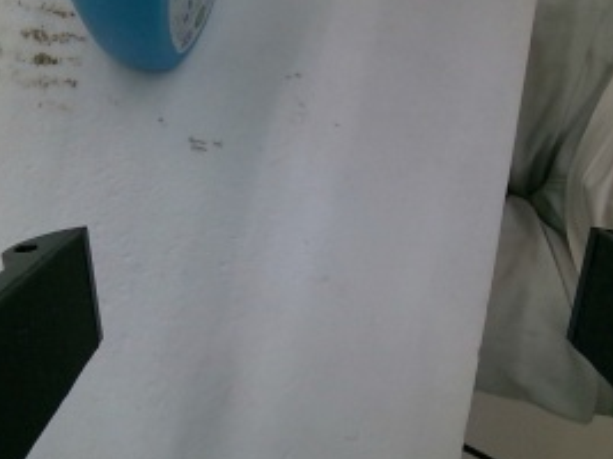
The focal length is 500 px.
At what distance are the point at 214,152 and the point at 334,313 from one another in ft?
0.326

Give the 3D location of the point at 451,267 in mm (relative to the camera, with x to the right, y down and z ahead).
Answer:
(75, 20, 263)

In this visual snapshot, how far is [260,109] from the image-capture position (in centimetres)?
24.6

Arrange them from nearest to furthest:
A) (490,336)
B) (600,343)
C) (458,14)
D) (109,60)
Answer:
(600,343) → (109,60) → (458,14) → (490,336)

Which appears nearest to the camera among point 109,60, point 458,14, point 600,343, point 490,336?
point 600,343

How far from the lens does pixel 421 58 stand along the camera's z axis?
26.2 cm

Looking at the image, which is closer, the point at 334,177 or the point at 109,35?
the point at 109,35

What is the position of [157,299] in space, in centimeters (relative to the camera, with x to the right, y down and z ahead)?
(-7.2, 3.4, 23.6)

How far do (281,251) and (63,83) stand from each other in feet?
0.427

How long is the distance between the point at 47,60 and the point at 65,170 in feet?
0.172

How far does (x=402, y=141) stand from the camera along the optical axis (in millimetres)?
259

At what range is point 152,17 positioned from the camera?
7.15 inches

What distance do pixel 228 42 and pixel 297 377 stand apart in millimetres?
169

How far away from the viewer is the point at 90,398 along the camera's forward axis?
9.03 inches

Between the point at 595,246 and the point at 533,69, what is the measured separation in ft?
1.180

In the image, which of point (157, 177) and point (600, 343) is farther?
point (157, 177)

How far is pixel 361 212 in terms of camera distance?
25.5 cm

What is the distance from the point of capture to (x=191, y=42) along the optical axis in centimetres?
23.0

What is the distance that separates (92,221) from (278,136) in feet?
0.322

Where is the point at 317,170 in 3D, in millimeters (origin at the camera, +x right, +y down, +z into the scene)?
(6, -29, 251)

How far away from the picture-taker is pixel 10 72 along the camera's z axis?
0.226 meters

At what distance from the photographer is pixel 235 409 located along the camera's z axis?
0.793 feet

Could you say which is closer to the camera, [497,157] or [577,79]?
[497,157]
